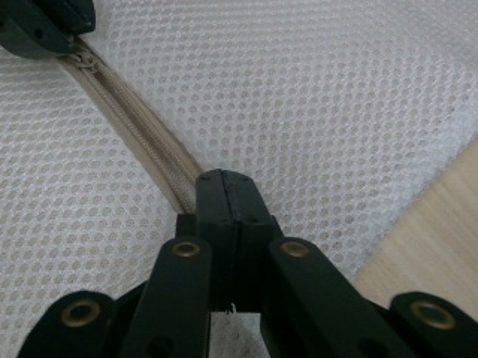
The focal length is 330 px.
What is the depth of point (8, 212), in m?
0.12
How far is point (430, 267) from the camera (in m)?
0.11
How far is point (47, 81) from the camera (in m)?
0.13
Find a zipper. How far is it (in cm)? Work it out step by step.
Location: (169, 163)
Edge pixels: (123, 138), (155, 113)
Span in pixels = √((155 - 123)² + (138 - 113)²) = 41 px
Actual span ≈ 1.4 cm
Depth = focal length × actual span / span in pixels = 330 × 1.4 / 41 = 11.3 cm
